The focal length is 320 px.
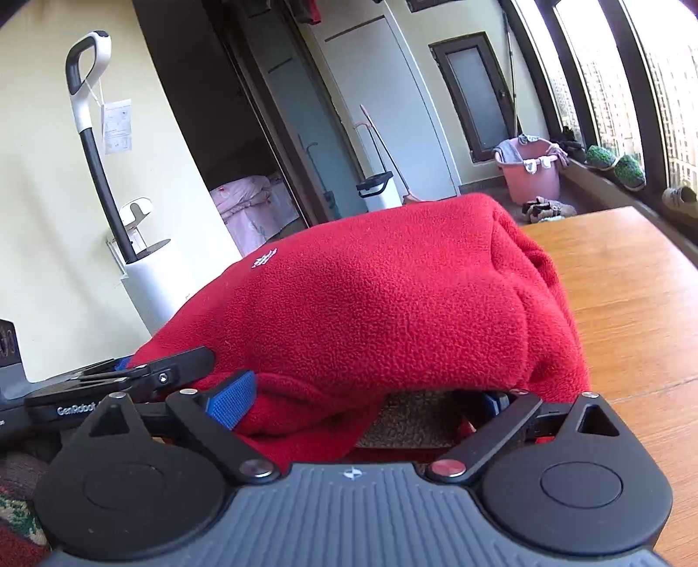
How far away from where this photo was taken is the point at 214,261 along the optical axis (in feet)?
2.949

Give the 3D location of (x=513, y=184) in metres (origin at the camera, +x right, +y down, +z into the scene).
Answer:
(0.949, -0.667, 1.686)

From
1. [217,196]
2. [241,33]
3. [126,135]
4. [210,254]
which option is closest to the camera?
[126,135]

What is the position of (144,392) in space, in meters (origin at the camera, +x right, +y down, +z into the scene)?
(-0.110, 0.050, 0.143)

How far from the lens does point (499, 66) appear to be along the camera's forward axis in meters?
1.699

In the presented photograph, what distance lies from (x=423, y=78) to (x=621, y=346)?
2430 millimetres

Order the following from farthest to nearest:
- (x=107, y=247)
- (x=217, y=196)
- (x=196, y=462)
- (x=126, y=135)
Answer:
1. (x=217, y=196)
2. (x=107, y=247)
3. (x=126, y=135)
4. (x=196, y=462)

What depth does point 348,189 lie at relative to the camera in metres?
2.494

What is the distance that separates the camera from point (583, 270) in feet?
0.769

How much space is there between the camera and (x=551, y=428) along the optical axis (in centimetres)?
7.5

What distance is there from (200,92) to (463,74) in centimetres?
182.4

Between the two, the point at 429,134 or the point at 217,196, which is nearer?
the point at 217,196

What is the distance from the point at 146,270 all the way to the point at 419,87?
7.409 ft

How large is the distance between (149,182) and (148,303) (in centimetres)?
43.7

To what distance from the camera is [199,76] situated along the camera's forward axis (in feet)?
5.356

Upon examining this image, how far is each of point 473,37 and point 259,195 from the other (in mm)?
1926

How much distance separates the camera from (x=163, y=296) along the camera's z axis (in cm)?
49.0

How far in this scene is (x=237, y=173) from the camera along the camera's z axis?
2087 millimetres

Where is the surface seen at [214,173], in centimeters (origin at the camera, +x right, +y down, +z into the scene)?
(-94.3, -85.1, 198.9)

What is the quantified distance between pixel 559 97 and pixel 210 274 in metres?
2.223

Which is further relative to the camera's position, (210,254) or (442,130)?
(442,130)

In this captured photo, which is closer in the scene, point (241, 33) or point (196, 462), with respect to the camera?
point (196, 462)

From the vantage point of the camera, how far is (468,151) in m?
2.161
